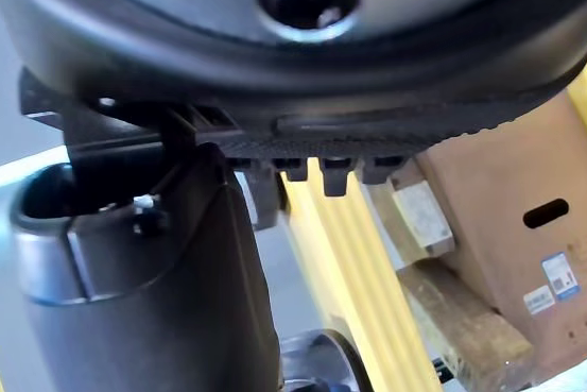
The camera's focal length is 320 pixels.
The white label at 418,206 — how wide is it in reality in cm? No need to be exact. Format: JSON -> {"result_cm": 5}
length the white label at 418,206 please
Report lengths in cm. No need to be exact. Format: JSON -> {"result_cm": 9}
depth of the white label at 418,206
Report lengths in cm. No need to be exact. Format: JSON -> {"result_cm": 47}
